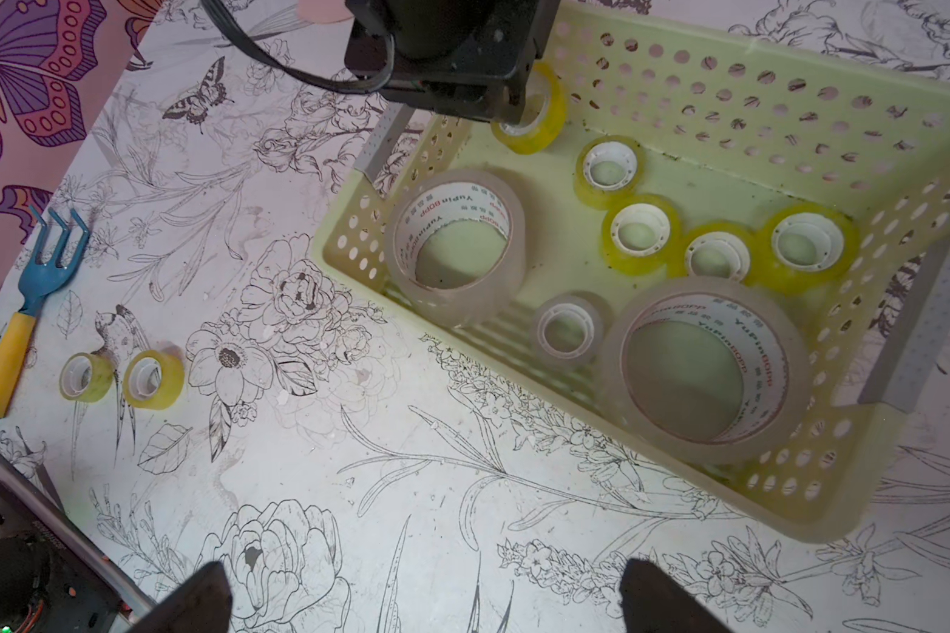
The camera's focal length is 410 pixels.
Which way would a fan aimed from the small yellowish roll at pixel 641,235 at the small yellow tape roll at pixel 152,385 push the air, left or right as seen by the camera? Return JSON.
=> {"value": "left"}
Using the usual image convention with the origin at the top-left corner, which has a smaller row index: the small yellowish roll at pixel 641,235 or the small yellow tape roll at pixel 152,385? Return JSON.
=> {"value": "the small yellowish roll"}
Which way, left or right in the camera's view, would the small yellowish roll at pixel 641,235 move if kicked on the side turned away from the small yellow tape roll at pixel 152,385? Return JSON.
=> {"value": "left"}
